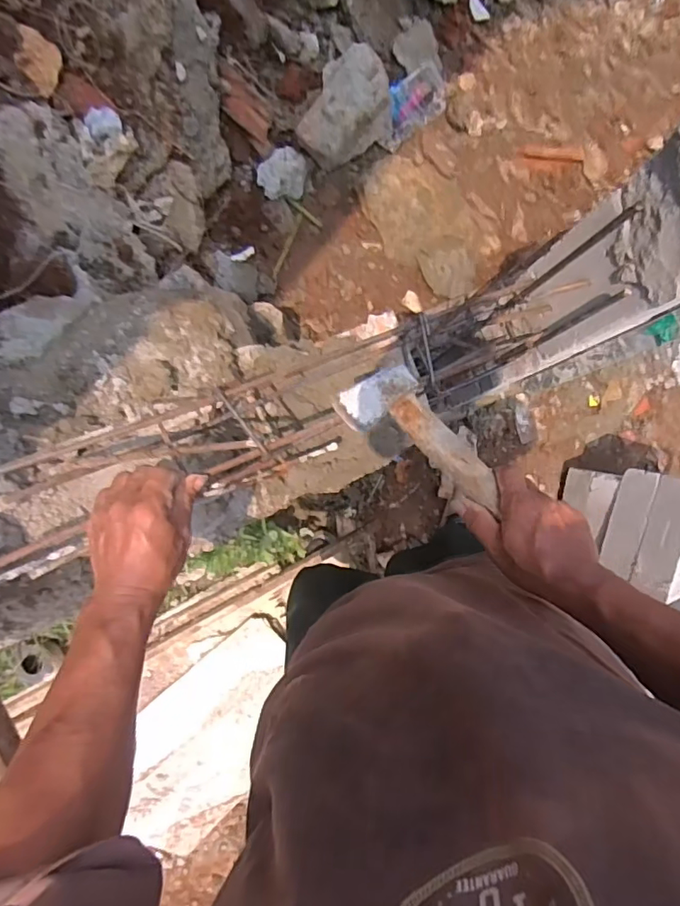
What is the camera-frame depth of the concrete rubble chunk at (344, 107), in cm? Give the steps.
Edge pixels: (350, 45), (350, 161)
Actual size parallel to the image plane ≈ 20.1 cm
Size in the image = 161 - 45 = 116 px
Focal length ≈ 540 px
Distance = focal length * actual size / size in the image = 540 * 20.1 / 116 = 93.6 cm
